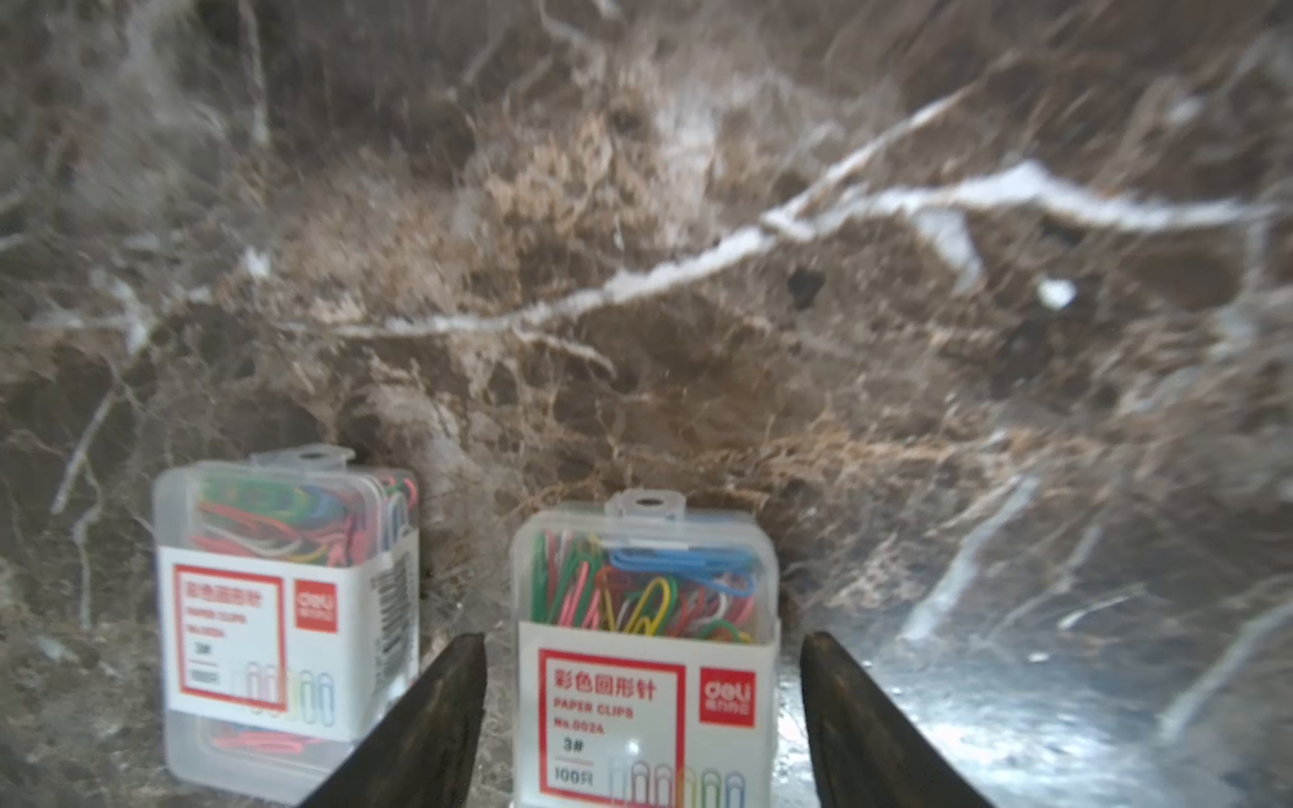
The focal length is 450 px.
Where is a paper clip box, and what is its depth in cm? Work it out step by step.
Location: (647, 699)
Endpoints: (518, 648), (777, 648)
Apparent span = 777 − 518 = 259 px
Real span ≈ 4.9 cm
Distance = focal length × real span / apparent span = 450 × 4.9 / 259 = 8.5 cm
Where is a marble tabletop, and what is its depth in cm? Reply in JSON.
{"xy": [699, 280], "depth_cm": 10.2}
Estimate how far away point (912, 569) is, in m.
0.100
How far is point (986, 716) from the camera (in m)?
0.100
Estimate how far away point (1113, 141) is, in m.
0.089
